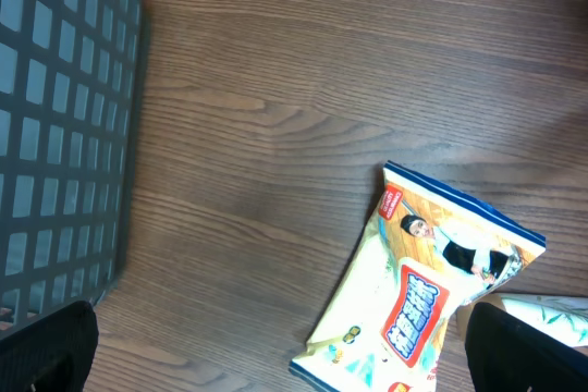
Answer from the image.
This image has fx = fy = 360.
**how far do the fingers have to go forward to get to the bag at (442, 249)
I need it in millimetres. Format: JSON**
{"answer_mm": 164}

